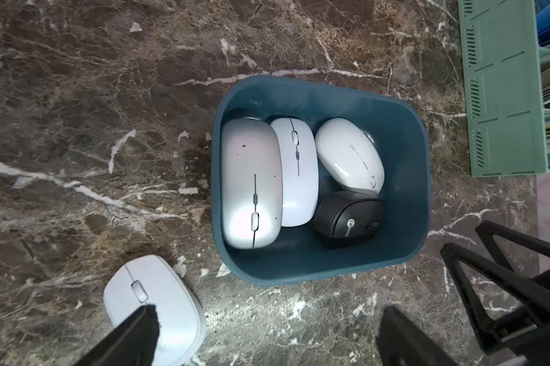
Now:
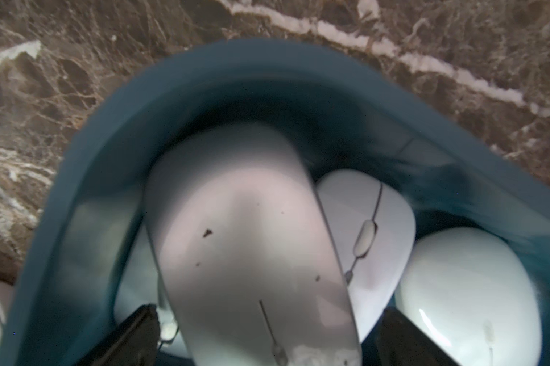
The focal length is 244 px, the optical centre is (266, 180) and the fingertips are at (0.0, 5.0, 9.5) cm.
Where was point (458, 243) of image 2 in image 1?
[327, 126]
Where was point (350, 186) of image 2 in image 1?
[279, 123]
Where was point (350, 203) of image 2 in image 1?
[283, 128]
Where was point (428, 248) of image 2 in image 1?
[319, 134]
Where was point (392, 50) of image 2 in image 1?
[267, 73]
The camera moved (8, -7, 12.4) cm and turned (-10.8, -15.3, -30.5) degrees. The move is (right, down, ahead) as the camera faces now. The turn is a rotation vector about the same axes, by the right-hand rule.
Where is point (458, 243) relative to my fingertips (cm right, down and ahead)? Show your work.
In image 1: (327, 126)
Lens distortion: small, but non-square pixels can throw off triangulation
Depth by eye ≈ 11.1 cm
Right of the camera ≈ 8.8 cm
Down from the camera ≈ 2.7 cm
Offset = (right, down, depth) − fingertips = (8.8, 2.7, 11.1) − (0.0, 5.0, 9.5) = (8.8, -2.3, 1.6) cm
Between the fingers? no
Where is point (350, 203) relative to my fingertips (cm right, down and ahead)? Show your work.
In image 1: (283, 128)
Lens distortion: small
With the camera's turn undone = (283, 128) rotated by (10.8, 15.3, 30.5) degrees = (393, 110)
Disparity in y = 110 − 203 = -93 px
Pixels from centre = 110 − 180 = -70 px
Depth = (focal length × move down − pixels from centre × move ahead) / disparity = (244 × (-7) − (-70) × 12.4) / (-93) = (-1708 − (-868)) / (-93) = -840 / (-93) = 9.0 cm
Right of the camera = (x − centre x) × depth / focal length = (350 − 266) × 9.0 / 244 = 3.1 cm
Down from the camera = (y − centre y) × depth / focal length = (203 − 180) × 9.0 / 244 = 0.8 cm
Offset = (right, down, depth) − fingertips = (3.1, 0.8, 9.0) − (0.0, 5.0, 9.5) = (3.1, -4.2, -0.5) cm
Between the fingers? no
